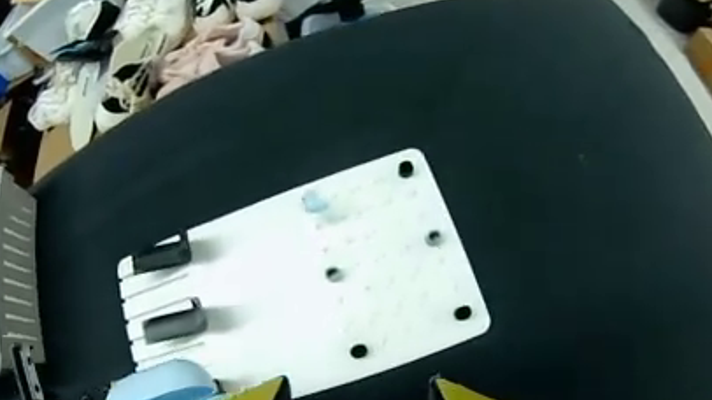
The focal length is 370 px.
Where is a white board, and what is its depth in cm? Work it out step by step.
Pixel: (288, 320)
Opposite edges: (262, 202), (329, 387)
Span in pixels = √((329 − 262)² + (387 − 202)²) = 197 px
Physical span ≈ 15.8 cm
Depth = focal length × physical span ÷ span in pixels = 370 × 15.8 ÷ 197 = 29.7 cm
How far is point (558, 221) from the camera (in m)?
0.283
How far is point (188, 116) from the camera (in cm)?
34.6
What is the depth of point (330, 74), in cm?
34.0
